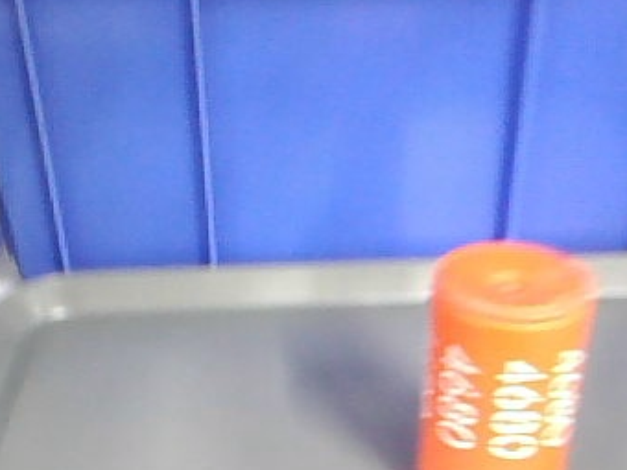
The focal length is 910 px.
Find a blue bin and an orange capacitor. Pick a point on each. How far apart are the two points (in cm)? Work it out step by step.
Blue bin: at (225, 76), depth ≈ 37.9 cm
Orange capacitor: at (513, 301), depth ≈ 25.4 cm
Gap in the image plane ≈ 12.9 cm
Depth gap = 37.9 − 25.4 = 12.5 cm
Straight-line distance = √(gap in the image plane² + depth gap²) = √(12.9² + 12.5²) = 18.0 cm
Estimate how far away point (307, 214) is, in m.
0.417
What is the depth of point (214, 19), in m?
0.364
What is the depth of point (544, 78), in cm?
38.5
